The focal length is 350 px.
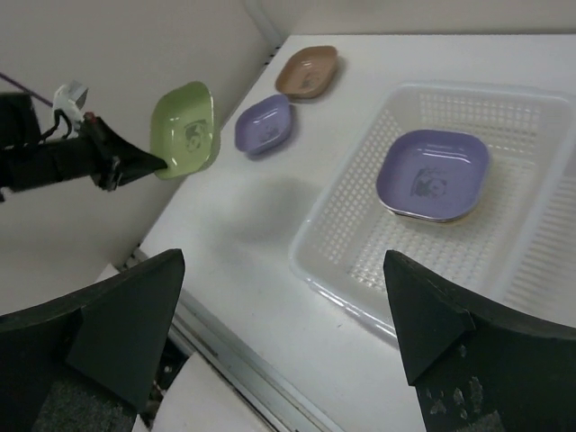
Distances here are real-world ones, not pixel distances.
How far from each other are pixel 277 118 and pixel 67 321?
785 millimetres

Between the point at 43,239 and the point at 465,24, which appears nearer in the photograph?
the point at 465,24

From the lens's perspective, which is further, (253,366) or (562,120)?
(253,366)

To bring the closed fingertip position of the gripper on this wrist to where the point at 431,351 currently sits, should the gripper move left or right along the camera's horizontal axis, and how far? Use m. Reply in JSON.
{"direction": "right", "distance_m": 0.044}

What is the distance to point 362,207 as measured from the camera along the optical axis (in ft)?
1.901

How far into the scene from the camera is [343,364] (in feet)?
1.631

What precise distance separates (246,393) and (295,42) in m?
0.844

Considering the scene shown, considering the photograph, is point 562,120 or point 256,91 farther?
point 256,91

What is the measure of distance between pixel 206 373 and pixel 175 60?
0.705 meters

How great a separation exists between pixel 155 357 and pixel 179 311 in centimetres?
62.9

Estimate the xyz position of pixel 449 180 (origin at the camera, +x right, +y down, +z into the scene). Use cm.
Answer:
(21.9, -4.7, 50.2)

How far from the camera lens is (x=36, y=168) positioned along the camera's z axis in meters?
0.437

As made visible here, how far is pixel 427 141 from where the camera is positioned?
539 millimetres

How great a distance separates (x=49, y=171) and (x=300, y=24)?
730 millimetres

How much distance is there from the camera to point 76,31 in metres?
0.697

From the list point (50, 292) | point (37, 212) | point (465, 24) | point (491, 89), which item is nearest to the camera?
point (491, 89)

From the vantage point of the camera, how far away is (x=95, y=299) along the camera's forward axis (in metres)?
0.089

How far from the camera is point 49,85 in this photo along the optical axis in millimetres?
690

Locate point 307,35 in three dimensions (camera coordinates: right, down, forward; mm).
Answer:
(30, -473, 934)

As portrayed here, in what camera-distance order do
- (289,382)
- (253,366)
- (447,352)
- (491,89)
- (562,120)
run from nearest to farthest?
1. (447,352)
2. (562,120)
3. (491,89)
4. (289,382)
5. (253,366)

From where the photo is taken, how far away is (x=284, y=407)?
0.513 meters

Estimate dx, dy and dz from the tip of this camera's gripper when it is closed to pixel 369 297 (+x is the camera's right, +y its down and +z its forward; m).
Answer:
(0.113, 0.103, 0.364)

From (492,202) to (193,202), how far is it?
24.44 inches

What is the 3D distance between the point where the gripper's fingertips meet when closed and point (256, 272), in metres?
0.513

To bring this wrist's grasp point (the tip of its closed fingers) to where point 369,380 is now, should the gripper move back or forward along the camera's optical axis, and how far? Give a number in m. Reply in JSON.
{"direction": "forward", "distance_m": 0.322}

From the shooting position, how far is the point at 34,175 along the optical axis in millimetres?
437

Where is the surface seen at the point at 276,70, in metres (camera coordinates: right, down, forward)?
(-0.051, -0.377, 0.930)
